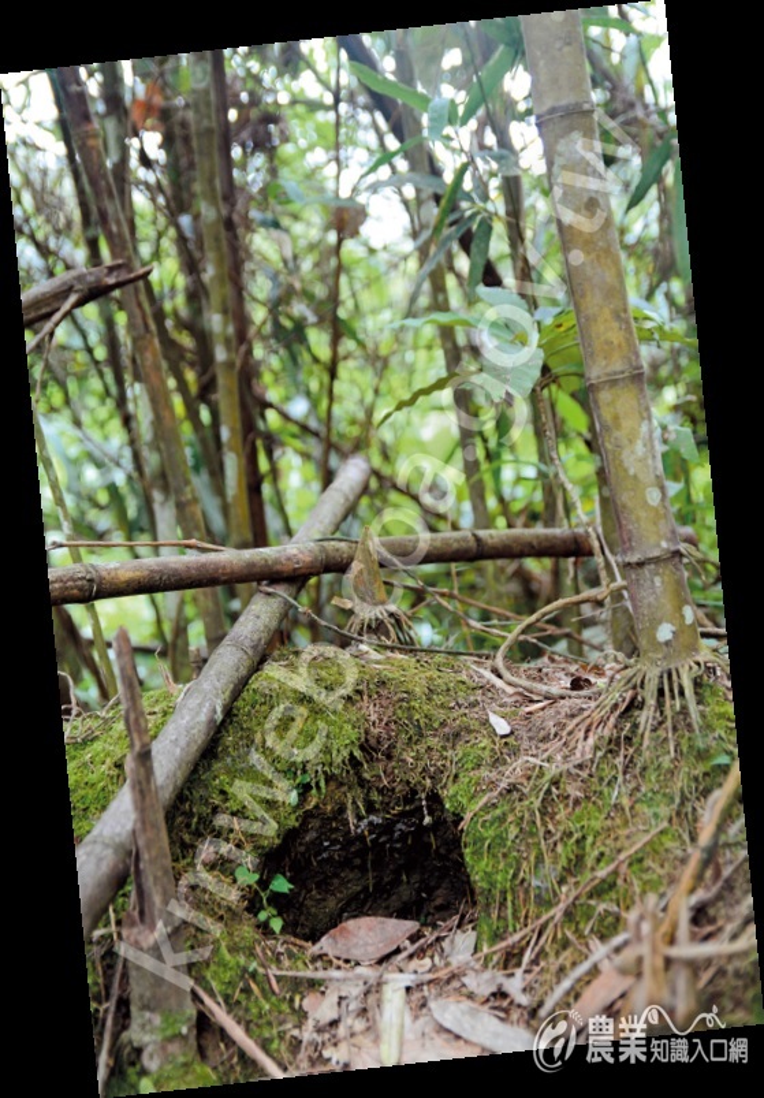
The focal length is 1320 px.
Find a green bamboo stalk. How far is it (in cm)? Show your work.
Pixel: (608, 343)
Edge pixels: (543, 15), (674, 666)
Size in the image = √((674 - 543)² + (666 - 15)²) = 664 px
True size ≈ 64.0 cm
Depth = focal length × true size / size in the image = 1320 × 64.0 / 664 = 127.2 cm
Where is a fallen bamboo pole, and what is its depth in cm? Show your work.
Pixel: (299, 562)
Edge pixels: (48, 579), (693, 535)
Size in the image = √((693 - 48)² + (579 - 535)²) = 646 px
True size ≈ 75.4 cm
Depth = focal length × true size / size in the image = 1320 × 75.4 / 646 = 154.1 cm
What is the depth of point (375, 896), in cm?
133.0
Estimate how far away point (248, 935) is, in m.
1.220
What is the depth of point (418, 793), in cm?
133.3
